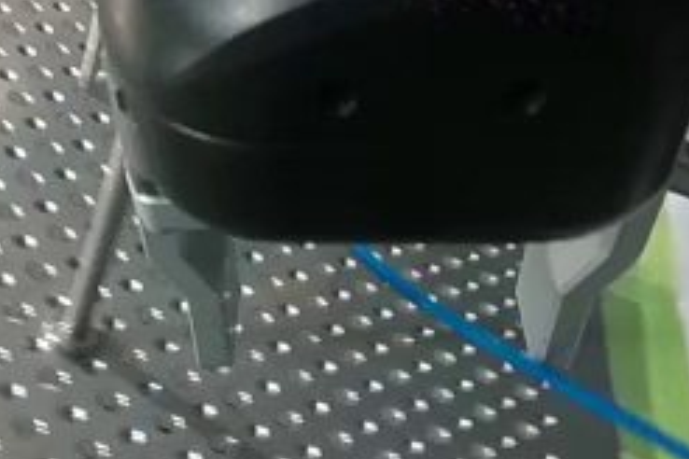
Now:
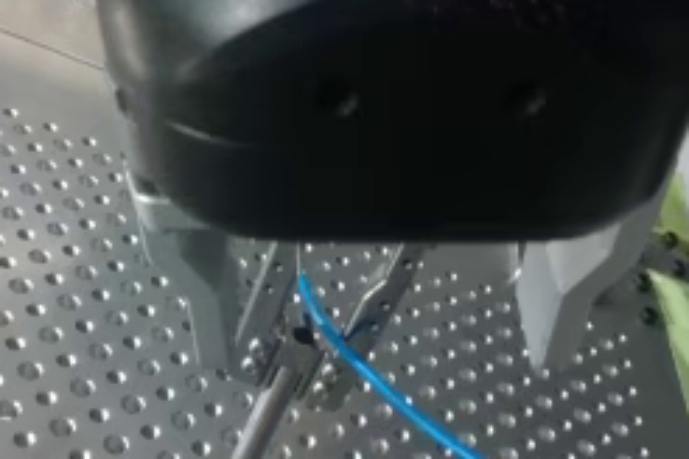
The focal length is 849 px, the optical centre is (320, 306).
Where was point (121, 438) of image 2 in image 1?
[17, 208]
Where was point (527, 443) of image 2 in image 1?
[433, 268]
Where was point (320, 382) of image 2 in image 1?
hidden
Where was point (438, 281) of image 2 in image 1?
hidden
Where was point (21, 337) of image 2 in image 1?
out of view
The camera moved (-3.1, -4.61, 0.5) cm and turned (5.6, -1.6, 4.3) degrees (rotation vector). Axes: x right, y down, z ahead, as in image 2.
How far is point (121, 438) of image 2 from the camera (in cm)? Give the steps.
In image 1: (17, 208)
Lens distortion: small
With the camera's turn undone = (17, 208) rotated by (-5.6, 1.6, -4.3) degrees = (42, 314)
Disparity in y = 314 - 438 = -124 px
Pixels from centre = 314 - 306 = 8 px
Depth = (focal length * move down - pixels from centre * move ahead) / disparity = (849 * (-4.61) - 8 * 0.5) / (-124) = (-3913.89 - 4) / (-124) = -3917.89 / (-124) = 31.6 cm
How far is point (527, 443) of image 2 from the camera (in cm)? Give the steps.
In image 1: (433, 268)
Lens distortion: small
With the camera's turn undone = (433, 268) rotated by (-5.6, 1.6, -4.3) degrees = (457, 342)
Disparity in y = 342 - 443 = -101 px
Pixels from centre = 342 - 306 = 36 px
Depth = (focal length * move down - pixels from centre * move ahead) / disparity = (849 * (-4.61) - 36 * 0.5) / (-101) = (-3913.89 - 18) / (-101) = -3931.89 / (-101) = 38.9 cm
